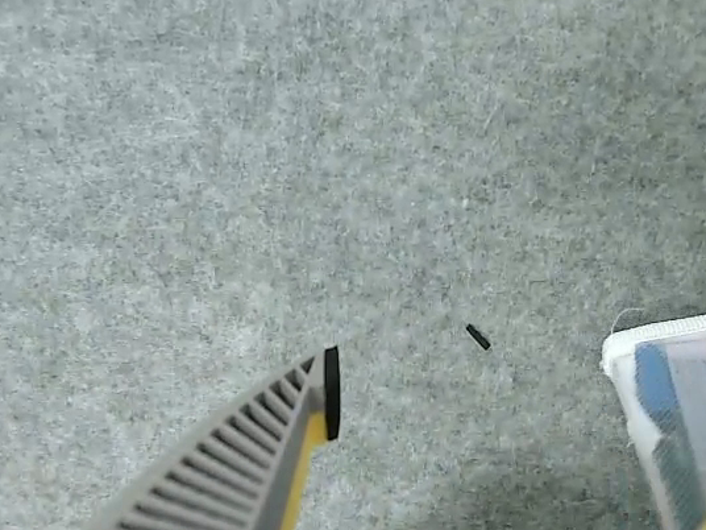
1. Check the photo: how much farther is the spot at pixel (27, 45) than the spot at pixel (192, 463)?
The range offset of the spot at pixel (27, 45) beyond the spot at pixel (192, 463) is 14.9 centimetres.
2. How far away does the spot at pixel (133, 295) sit from the point where this was shot?
The spot at pixel (133, 295) sits 25.5 centimetres from the camera.
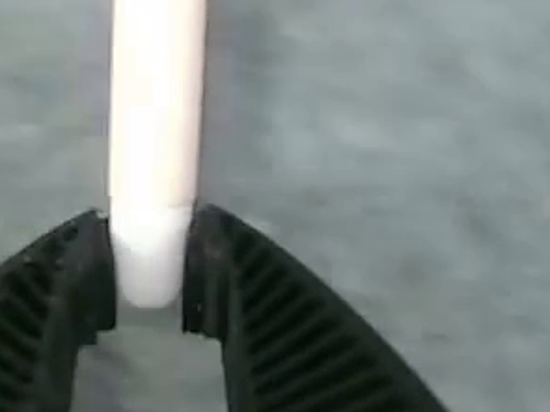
3. How far away does the spot at pixel (56, 357) sit from the point where this was shot?
The spot at pixel (56, 357) sits 10.0 centimetres from the camera.
